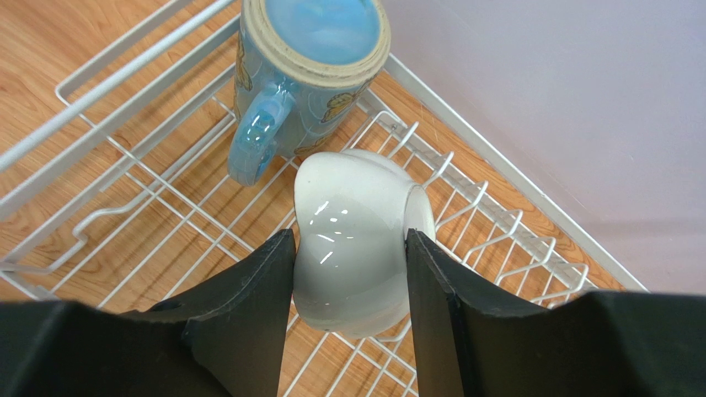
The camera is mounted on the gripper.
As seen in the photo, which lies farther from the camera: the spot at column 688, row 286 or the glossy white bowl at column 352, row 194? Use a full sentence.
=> Between the spot at column 688, row 286 and the glossy white bowl at column 352, row 194, the more distant from the lens is the spot at column 688, row 286.
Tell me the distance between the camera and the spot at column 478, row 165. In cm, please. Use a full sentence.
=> In camera coordinates, the spot at column 478, row 165 has a depth of 40.7 cm.
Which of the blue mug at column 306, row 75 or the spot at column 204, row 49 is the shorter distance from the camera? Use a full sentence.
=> When the blue mug at column 306, row 75 and the spot at column 204, row 49 are compared by distance to the camera, the closer is the blue mug at column 306, row 75.
